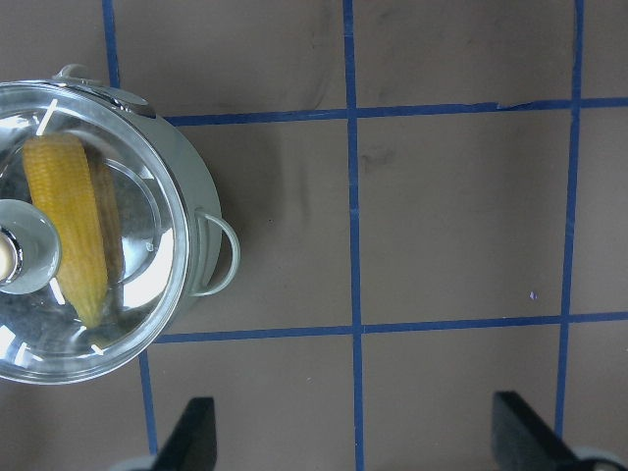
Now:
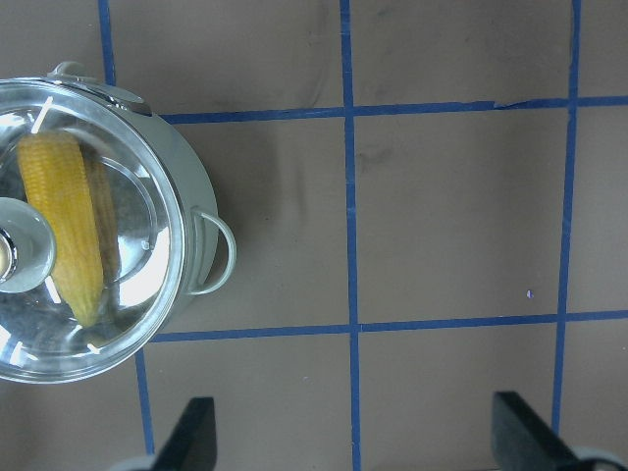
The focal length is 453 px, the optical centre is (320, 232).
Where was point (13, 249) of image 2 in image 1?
[18, 251]
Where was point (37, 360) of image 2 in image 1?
[42, 361]
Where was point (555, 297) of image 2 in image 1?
[559, 299]
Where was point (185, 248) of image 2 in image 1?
[189, 249]
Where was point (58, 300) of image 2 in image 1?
[62, 301]
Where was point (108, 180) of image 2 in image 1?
[112, 181]
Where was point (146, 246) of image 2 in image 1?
[150, 248]
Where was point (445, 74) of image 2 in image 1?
[448, 75]
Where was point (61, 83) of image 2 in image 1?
[66, 86]
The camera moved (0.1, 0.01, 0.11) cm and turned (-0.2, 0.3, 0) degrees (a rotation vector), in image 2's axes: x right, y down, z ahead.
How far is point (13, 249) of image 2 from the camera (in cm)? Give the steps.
Match in image 1: (18, 251)
Lens distortion: small
Corrected for the turn = (18, 251) rotated by (0.2, -0.3, 0) degrees = (15, 249)
Disparity in x = 15 − 13 = 2 px, too small to triangulate
Estimated depth ≈ 29.9 cm
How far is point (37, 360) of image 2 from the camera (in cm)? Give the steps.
Match in image 1: (42, 361)
Lens distortion: small
Corrected for the turn = (42, 361) rotated by (0.2, -0.3, 0) degrees = (39, 360)
Disparity in x = 39 − 37 = 2 px, too small to triangulate
Estimated depth ≈ 38.8 cm
